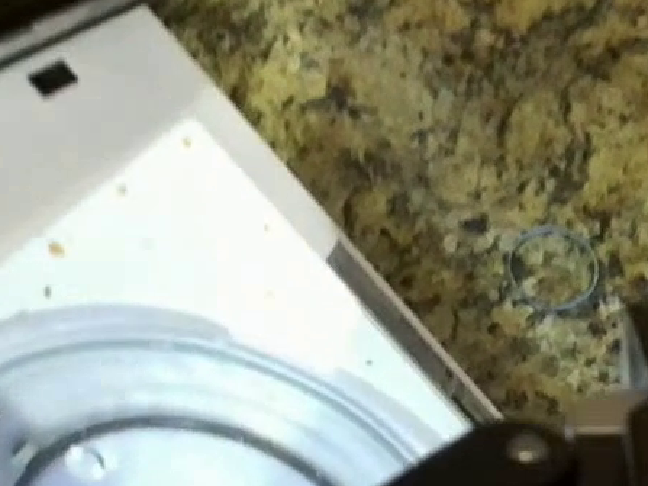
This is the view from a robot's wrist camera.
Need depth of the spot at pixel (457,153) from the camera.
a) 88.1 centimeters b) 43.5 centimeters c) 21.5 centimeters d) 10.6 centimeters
b
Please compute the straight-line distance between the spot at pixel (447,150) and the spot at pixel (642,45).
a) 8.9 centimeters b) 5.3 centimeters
a
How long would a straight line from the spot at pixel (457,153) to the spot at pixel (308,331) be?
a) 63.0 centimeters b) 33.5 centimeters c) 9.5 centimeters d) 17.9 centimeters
c
